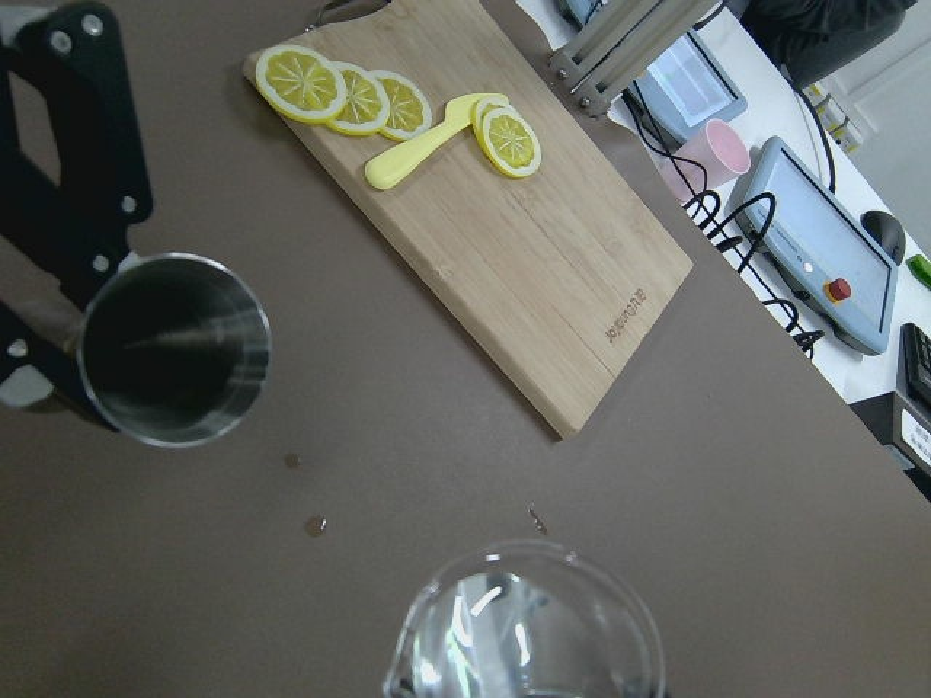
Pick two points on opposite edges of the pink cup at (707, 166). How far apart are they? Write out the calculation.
Physical size ≈ 6.5 cm
Edge pixels: (688, 140), (719, 183)
Size in pixels = √((719 - 688)² + (183 - 140)²) = 53 px
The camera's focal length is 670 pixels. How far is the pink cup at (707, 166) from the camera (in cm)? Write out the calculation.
Depth = focal length × physical size / size in pixels = 670 × 6.5 / 53 = 82.2 cm
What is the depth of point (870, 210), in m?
1.159
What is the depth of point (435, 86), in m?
0.508
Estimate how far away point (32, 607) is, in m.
0.285
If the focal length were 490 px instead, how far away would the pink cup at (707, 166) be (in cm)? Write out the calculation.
Depth = focal length × physical size / size in pixels = 490 × 6.5 / 53 = 60.1 cm
